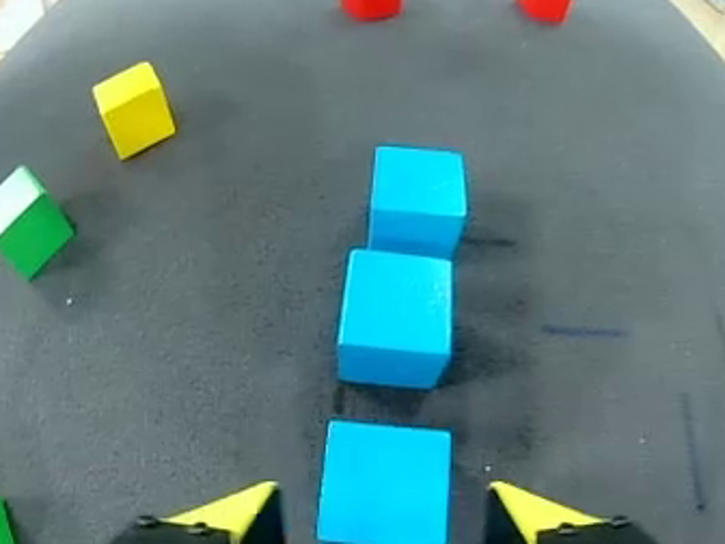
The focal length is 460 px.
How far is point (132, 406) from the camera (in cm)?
13.0
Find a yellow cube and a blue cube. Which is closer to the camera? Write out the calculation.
Yellow cube: at (134, 109), depth ≈ 16.0 cm
Blue cube: at (382, 493), depth ≈ 10.1 cm
Depths: 10.1 < 16.0
Closer: blue cube
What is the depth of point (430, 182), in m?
0.14
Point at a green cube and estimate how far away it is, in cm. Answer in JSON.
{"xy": [24, 221], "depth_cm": 12.8}
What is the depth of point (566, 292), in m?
0.17
